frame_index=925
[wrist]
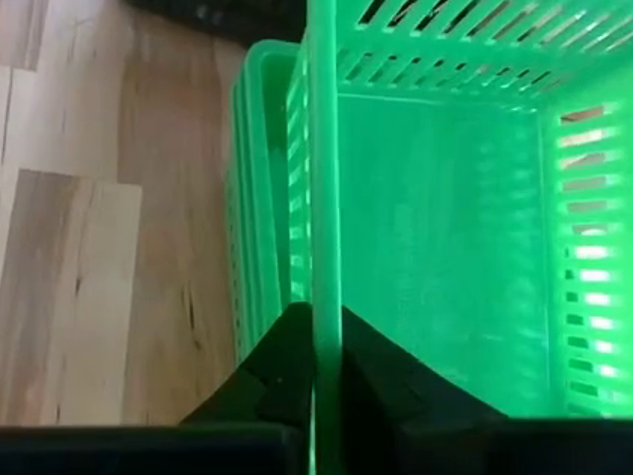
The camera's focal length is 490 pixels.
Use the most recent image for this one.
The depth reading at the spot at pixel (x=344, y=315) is 3.8 in.
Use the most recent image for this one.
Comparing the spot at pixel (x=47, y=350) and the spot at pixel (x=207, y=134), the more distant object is the spot at pixel (x=207, y=134).
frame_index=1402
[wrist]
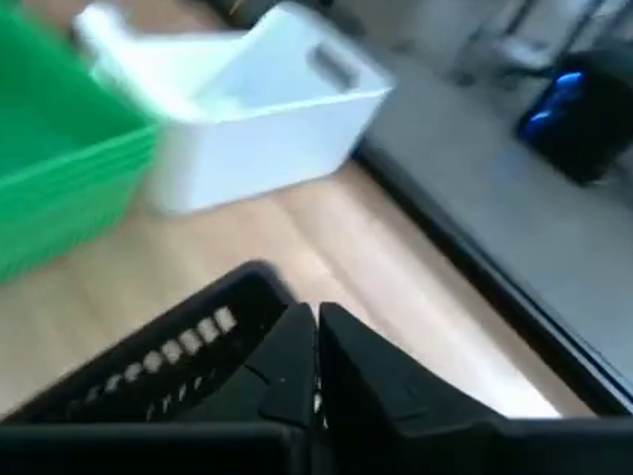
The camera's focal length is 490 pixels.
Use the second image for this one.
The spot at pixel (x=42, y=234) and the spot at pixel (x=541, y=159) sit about 103.1 in from each other.
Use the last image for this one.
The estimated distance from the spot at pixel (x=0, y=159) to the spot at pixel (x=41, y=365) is 5.9 in.
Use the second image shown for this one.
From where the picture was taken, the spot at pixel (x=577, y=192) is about 94.0 in away.
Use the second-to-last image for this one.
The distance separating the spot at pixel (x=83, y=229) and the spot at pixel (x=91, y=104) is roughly 1.9 in.
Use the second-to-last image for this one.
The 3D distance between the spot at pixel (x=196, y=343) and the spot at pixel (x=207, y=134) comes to 3.2 in.
